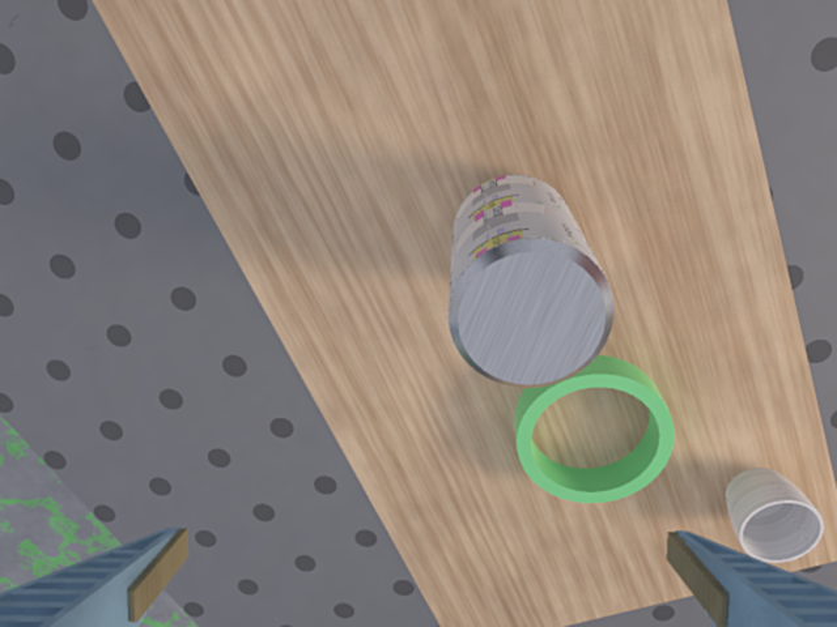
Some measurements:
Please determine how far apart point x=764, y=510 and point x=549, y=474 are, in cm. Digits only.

14.8

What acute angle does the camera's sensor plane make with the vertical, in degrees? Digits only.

66

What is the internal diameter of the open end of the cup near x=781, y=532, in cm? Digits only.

4.5

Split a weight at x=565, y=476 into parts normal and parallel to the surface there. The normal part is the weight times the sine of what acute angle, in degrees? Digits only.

0

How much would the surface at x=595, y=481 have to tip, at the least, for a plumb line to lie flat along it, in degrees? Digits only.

0

